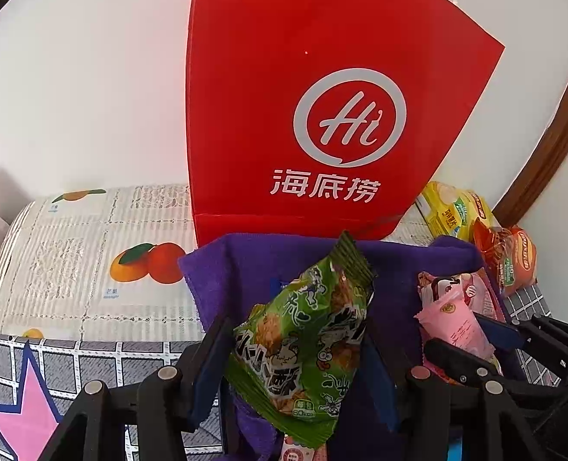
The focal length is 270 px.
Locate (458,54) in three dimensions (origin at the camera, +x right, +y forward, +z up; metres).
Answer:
(0.122, 0.127, 0.131)

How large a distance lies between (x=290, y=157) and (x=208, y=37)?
10.6 centimetres

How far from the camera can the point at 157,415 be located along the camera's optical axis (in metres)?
0.051

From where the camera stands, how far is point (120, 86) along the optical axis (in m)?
0.209

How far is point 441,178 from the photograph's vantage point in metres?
0.411

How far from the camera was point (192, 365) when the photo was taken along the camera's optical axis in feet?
0.244

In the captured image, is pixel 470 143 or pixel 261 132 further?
pixel 470 143

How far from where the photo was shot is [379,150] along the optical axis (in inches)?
7.58

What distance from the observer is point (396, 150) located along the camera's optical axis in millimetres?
195

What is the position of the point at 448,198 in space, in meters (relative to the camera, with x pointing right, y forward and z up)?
(0.243, 0.337, 0.052)

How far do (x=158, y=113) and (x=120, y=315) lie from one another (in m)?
0.210

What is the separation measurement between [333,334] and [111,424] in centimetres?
8.3

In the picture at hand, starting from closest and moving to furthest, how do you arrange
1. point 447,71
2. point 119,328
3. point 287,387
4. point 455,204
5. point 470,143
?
point 287,387
point 447,71
point 119,328
point 455,204
point 470,143

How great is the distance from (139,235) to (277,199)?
0.158 meters

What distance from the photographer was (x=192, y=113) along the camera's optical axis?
15.1cm

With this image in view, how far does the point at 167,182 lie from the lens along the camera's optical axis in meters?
0.317

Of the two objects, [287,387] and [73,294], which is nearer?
[287,387]
